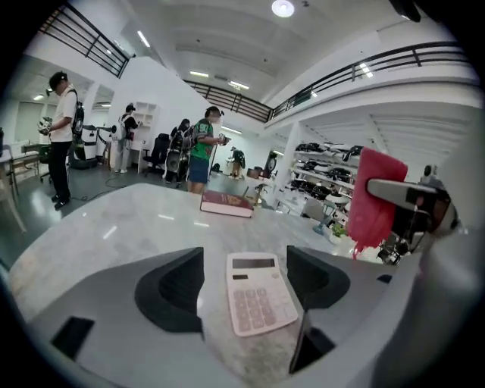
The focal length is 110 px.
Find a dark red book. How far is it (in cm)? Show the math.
Position in the image: (225, 202)
Edge pixels: (201, 199), (252, 208)
Size in pixels = sqrt((252 - 201)^2 + (208 - 199)^2) = 52 px
Physical size: about 21.5 cm
Depth = focal length * physical size / size in pixels = 110 * 21.5 / 52 = 45.5 cm
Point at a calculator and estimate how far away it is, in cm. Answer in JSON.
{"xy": [258, 292], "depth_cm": 16.4}
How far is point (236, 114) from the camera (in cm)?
418.8
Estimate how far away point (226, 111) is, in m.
4.078
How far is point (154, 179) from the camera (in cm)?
232.0
